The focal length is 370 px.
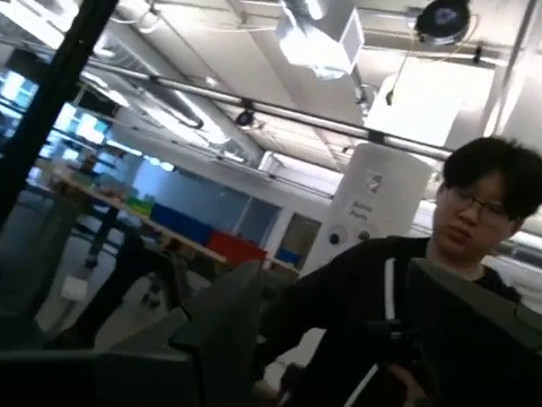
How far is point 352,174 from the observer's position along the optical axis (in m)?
2.818

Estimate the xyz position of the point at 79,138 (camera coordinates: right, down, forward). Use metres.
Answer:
(-2.484, -0.846, 4.951)

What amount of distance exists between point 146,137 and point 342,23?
3.727 meters

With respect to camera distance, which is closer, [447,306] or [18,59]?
[447,306]

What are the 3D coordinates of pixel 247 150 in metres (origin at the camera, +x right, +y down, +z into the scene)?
(-0.317, -0.739, 5.217)

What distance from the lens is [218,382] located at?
6.8cm

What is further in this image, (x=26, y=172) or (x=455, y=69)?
(x=455, y=69)

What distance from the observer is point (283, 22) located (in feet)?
8.475

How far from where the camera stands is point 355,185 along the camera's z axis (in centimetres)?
279.3

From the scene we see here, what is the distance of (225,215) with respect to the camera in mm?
5126

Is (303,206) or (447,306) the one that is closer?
(447,306)

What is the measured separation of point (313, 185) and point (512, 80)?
3414 millimetres

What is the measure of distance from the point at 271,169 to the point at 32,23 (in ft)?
10.501

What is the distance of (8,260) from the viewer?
1.806m

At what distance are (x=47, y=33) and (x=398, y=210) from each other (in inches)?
167.78

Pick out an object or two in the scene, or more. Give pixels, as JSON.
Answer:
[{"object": "person", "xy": [465, 236]}]

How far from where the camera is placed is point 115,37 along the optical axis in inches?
163.67

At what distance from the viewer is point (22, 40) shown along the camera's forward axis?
4.461 m
